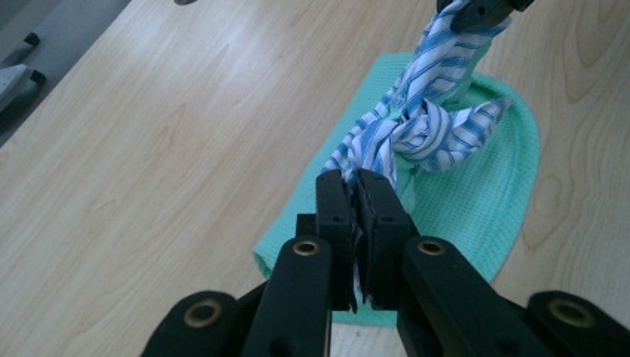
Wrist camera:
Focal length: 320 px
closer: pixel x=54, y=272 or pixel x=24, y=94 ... pixel x=54, y=272
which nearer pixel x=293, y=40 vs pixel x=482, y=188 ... pixel x=482, y=188
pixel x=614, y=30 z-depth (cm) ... 20.6
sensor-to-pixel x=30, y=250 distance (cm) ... 26.4
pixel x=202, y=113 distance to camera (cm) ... 27.5
